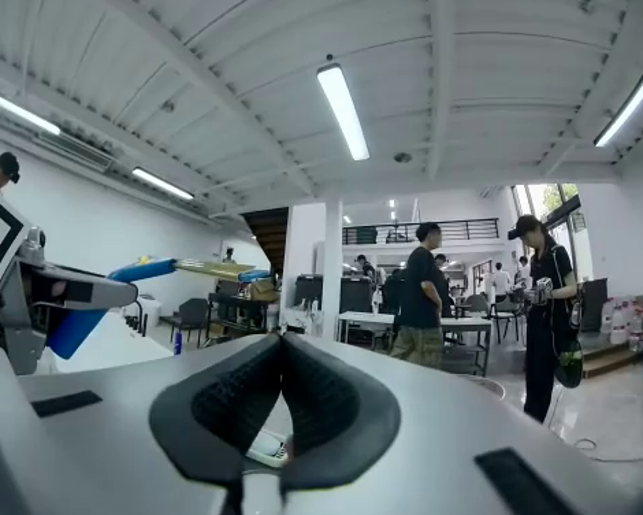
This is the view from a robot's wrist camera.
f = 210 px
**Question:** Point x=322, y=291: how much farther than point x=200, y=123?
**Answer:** 1.72 m

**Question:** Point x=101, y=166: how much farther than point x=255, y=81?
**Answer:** 0.57 m

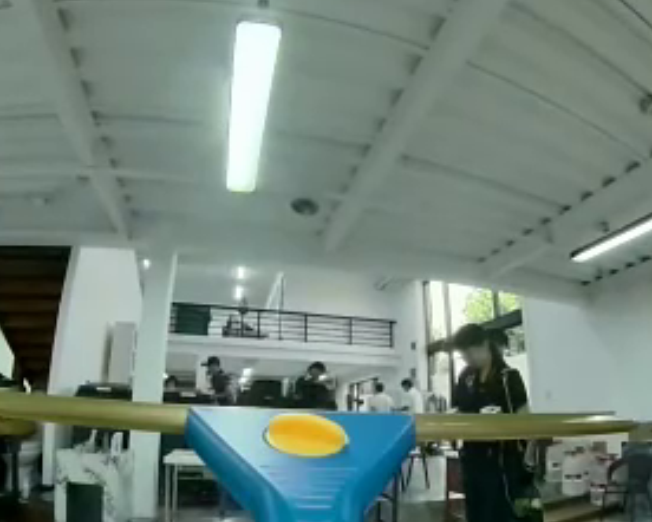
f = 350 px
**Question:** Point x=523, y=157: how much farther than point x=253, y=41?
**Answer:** 1.15 m

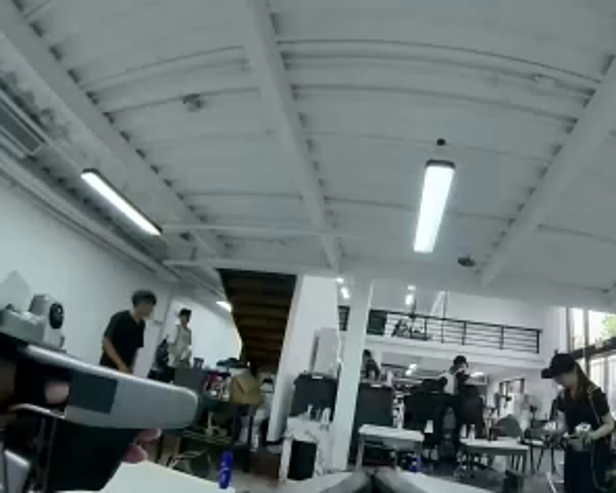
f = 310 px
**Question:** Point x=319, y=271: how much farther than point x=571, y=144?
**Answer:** 2.88 m

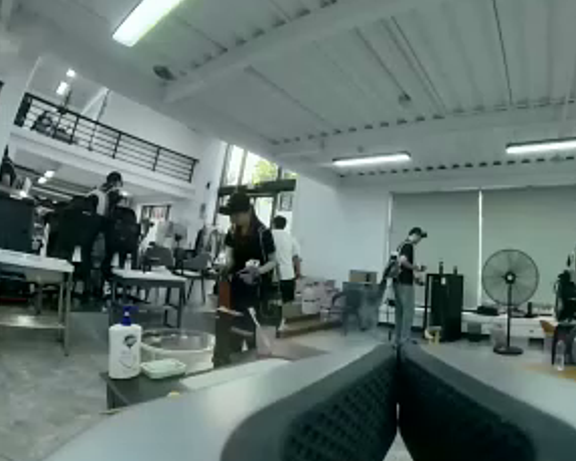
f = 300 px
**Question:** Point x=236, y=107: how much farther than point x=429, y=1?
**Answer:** 2.71 m

